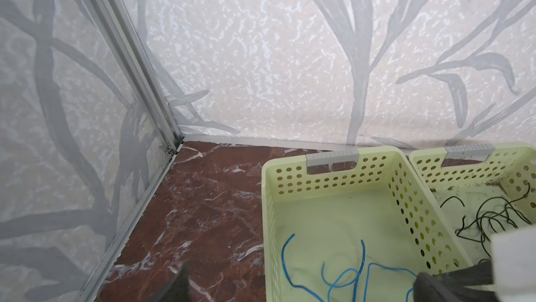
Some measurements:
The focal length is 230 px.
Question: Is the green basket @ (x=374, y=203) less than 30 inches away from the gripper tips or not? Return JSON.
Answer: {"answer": true}

